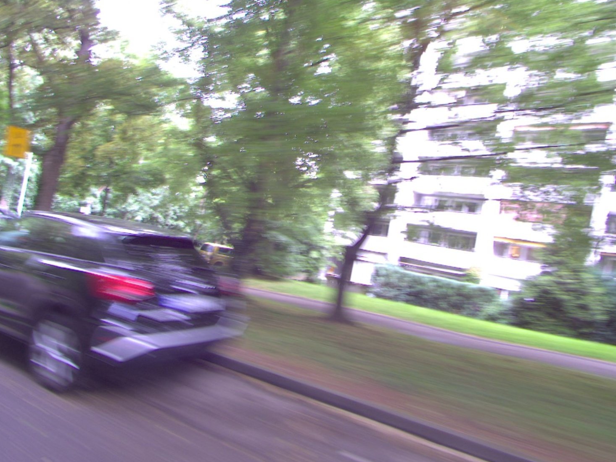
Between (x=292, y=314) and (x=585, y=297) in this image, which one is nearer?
(x=292, y=314)

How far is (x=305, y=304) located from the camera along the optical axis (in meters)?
12.8

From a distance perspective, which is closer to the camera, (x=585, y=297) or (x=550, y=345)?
(x=550, y=345)

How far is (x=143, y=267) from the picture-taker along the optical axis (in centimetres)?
405

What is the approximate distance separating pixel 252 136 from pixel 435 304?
57.0 feet

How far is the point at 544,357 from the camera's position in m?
9.14

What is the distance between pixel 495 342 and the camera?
34.9 feet

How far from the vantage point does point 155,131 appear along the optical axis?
22062 millimetres

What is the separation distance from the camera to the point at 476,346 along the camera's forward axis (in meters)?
9.82

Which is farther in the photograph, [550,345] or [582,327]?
[582,327]

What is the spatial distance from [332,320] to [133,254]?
5.56m

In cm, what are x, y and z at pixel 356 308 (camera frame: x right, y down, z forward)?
(160, 245, 1353)

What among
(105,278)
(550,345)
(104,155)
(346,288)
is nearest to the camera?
(105,278)

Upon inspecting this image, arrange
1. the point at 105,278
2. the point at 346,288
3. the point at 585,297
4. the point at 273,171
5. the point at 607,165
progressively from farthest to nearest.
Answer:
the point at 585,297
the point at 346,288
the point at 273,171
the point at 607,165
the point at 105,278

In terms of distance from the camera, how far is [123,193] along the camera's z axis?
27.1 m

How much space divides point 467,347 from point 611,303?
12.7 meters

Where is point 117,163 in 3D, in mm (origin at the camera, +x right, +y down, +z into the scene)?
(-11811, -4013, 26468)

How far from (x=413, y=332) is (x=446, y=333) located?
52.3 inches

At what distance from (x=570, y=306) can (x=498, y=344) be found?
9133 millimetres

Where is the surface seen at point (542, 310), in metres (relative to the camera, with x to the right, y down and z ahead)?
(10.45, 3.40, 17.94)

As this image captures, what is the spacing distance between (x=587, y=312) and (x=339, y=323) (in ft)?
45.3

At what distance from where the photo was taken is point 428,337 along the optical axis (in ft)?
33.6

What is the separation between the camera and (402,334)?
9.62m
